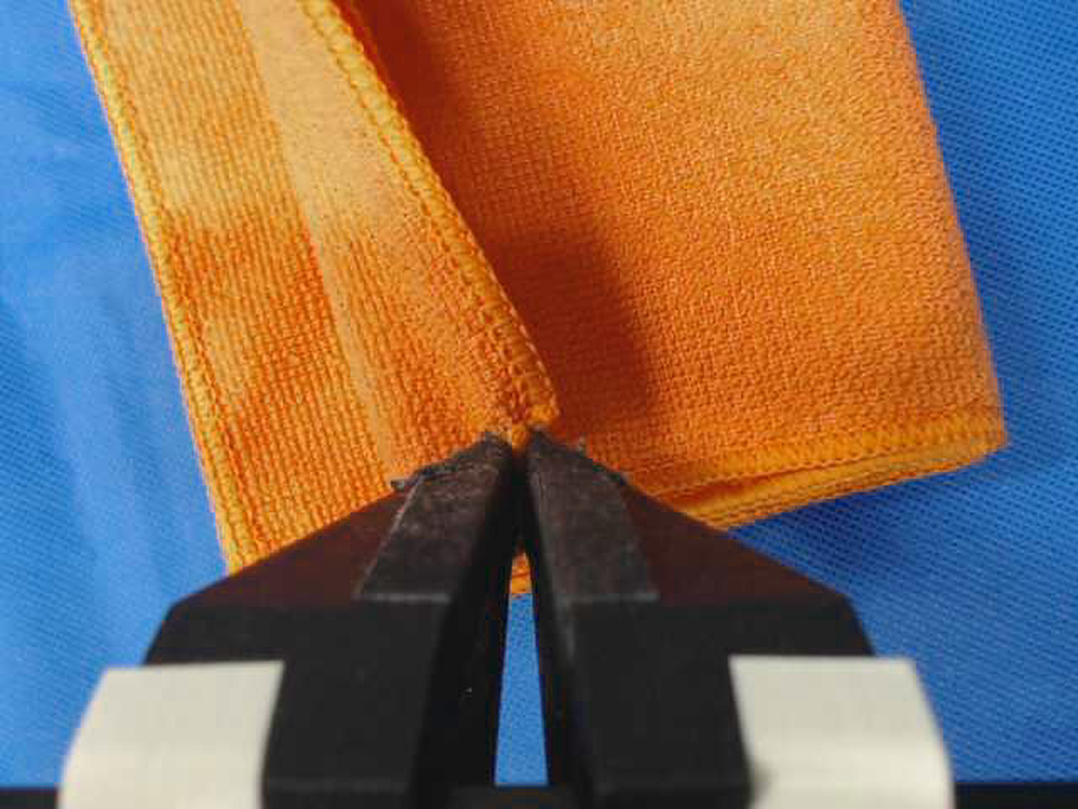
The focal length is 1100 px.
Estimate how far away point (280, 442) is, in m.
0.181
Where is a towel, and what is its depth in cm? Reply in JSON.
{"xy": [649, 231], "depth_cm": 18.9}
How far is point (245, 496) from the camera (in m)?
0.180
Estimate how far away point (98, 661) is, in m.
0.219
